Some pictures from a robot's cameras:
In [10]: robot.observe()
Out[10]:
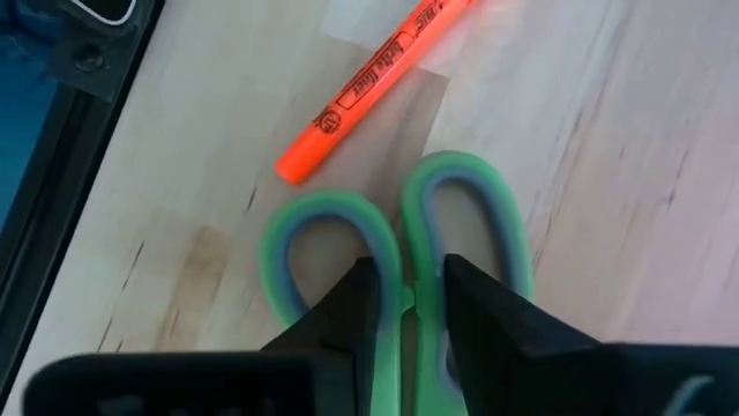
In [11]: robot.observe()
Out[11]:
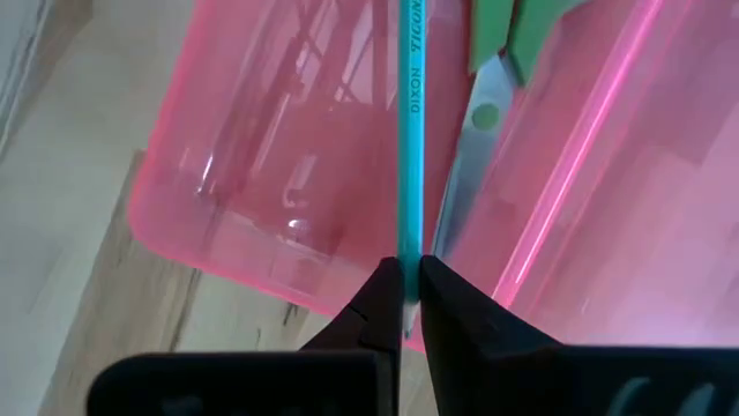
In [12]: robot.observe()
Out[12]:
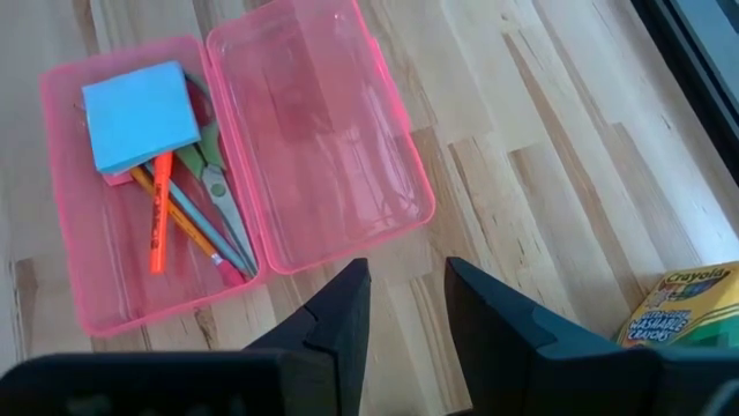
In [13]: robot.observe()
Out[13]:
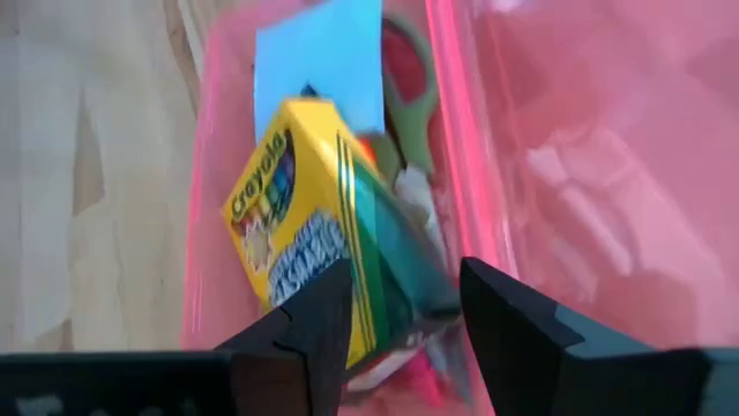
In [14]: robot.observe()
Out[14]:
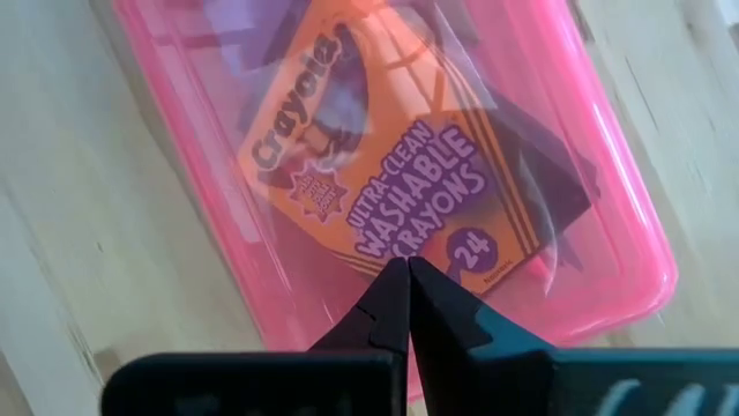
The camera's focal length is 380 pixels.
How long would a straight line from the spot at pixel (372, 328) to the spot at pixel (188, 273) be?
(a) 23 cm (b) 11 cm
b
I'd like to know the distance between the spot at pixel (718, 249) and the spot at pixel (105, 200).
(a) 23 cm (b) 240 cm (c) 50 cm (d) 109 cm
a
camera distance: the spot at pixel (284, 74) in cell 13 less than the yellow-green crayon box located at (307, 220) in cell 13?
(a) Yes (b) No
b
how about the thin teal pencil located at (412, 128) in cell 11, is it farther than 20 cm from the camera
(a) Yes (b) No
b
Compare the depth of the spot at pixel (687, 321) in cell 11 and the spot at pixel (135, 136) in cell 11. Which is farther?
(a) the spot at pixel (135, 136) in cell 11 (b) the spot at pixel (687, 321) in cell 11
b
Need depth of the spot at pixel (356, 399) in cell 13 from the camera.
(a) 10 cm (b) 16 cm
b
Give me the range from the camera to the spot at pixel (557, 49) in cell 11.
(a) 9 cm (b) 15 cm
b
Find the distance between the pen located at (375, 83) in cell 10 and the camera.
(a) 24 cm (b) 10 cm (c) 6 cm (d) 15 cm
b
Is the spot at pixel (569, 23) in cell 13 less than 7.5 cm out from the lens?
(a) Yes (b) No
b
